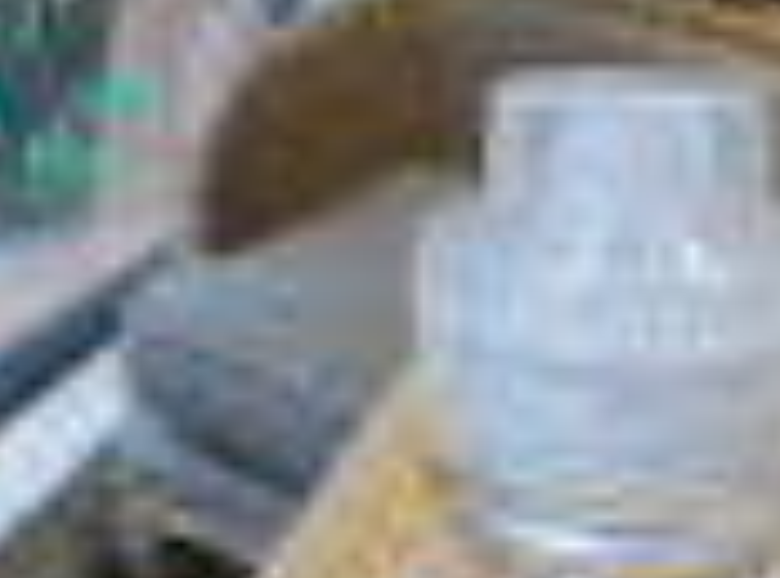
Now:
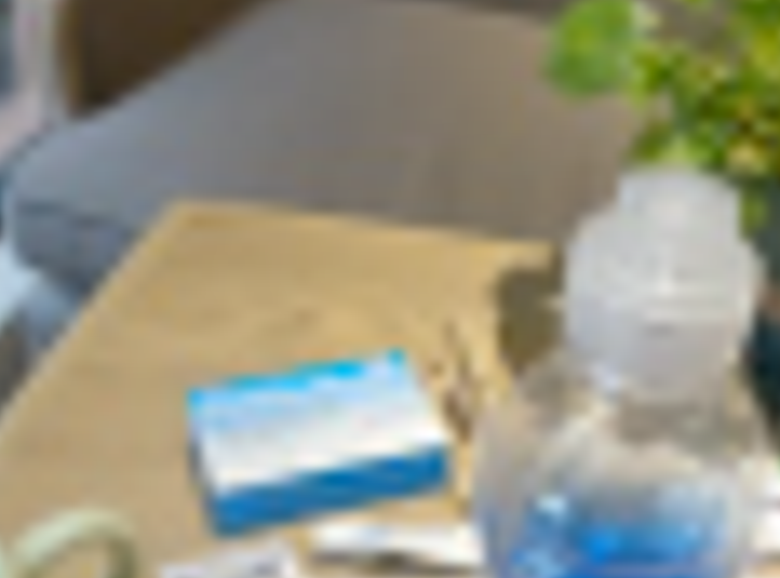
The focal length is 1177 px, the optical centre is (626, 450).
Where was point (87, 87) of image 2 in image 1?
[218, 228]
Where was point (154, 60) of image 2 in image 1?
[284, 214]
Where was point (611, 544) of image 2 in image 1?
moved
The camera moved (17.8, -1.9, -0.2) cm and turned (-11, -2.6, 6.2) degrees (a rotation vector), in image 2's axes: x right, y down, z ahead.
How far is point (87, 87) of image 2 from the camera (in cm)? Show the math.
In image 1: (218, 228)
Lens distortion: too large to triangulate
Depth by eye: about 117.9 cm
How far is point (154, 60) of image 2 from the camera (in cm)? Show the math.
In image 1: (284, 214)
Lens distortion: too large to triangulate
Depth by eye: about 126.1 cm
